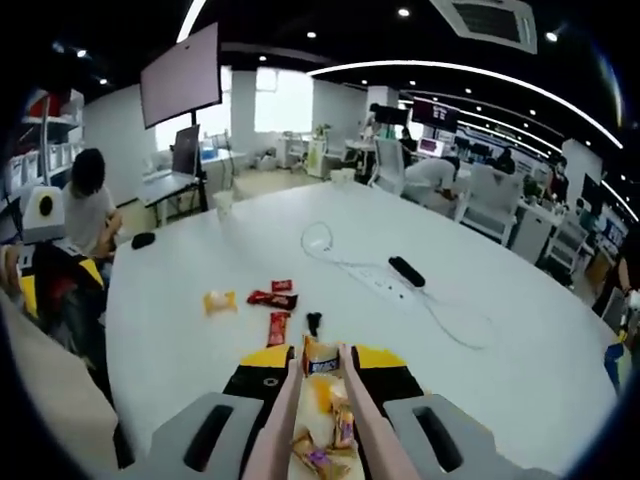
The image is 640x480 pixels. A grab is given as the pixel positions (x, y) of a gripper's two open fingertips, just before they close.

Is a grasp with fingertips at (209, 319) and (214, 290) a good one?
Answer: Yes

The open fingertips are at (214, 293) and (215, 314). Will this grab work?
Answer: Yes

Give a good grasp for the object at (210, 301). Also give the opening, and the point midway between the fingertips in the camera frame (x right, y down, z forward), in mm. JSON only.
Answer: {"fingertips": [[214, 318], [220, 290]], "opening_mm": 75, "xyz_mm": [-205, 109, 367]}

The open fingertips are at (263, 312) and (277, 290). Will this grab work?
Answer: No

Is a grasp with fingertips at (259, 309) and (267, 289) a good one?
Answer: Yes

